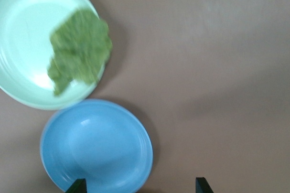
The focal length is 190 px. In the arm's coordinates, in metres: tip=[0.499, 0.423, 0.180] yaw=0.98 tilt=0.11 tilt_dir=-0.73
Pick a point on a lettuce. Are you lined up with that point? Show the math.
Lettuce: pixel (79, 48)
Going straight down, the gripper lands at: (148, 123)
Error right in the picture ~ -0.109 m
Error up in the picture ~ 0.132 m
Picture right, in the arm's axes = (cos(yaw), sin(yaw)) = (cos(0.98), sin(0.98)) = (0.557, 0.830)
Picture up, in the arm's axes = (-sin(yaw), cos(yaw)) = (-0.830, 0.557)
Move = error right * picture right + error up * picture up = -0.109 * (0.557, 0.830) + 0.132 * (-0.830, 0.557) = (-0.170, -0.017) m
Target = tip + move = (0.499, 0.423) + (-0.170, -0.017) = (0.329, 0.406) m
Length of the move = sqrt((-0.170)**2 + (-0.017)**2) = 0.171 m
Lined up (within 0.02 m)? 0.171 >= 0.02, so no
